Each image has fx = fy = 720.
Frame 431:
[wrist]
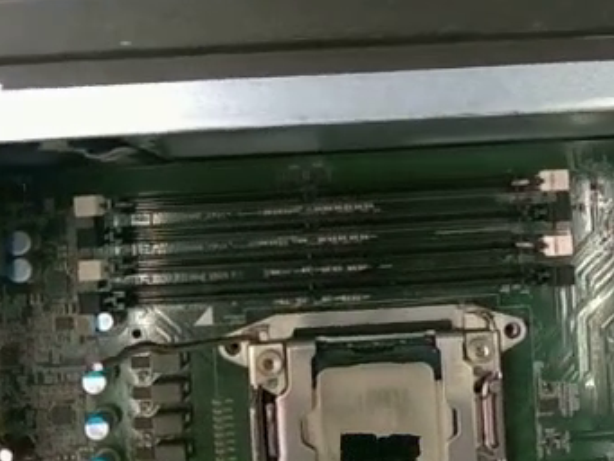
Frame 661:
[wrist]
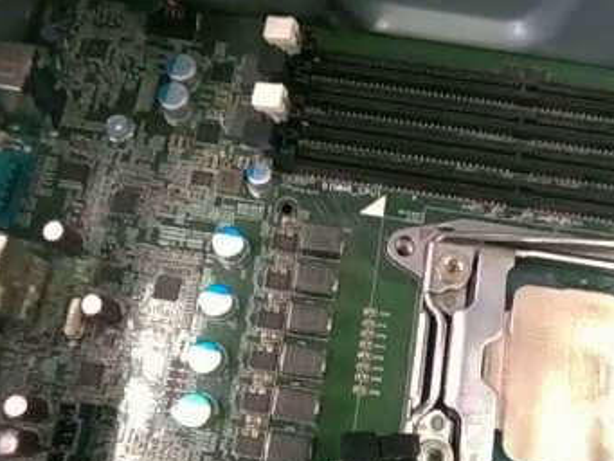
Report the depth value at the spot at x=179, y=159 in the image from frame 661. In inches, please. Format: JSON {"result_in": 7.7}
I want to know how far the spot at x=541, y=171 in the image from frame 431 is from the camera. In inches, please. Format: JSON {"result_in": 9.1}
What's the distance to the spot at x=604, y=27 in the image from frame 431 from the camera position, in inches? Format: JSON {"result_in": 3.5}
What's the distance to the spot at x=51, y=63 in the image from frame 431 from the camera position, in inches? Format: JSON {"result_in": 3.6}
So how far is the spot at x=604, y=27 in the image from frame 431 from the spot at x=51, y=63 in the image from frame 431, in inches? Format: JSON {"result_in": 2.8}
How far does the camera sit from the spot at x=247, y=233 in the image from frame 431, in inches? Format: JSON {"result_in": 9.5}
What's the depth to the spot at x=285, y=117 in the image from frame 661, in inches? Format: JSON {"result_in": 7.3}
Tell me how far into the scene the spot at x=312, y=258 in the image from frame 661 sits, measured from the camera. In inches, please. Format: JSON {"result_in": 7.3}
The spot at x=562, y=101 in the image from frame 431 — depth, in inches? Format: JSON {"result_in": 3.6}
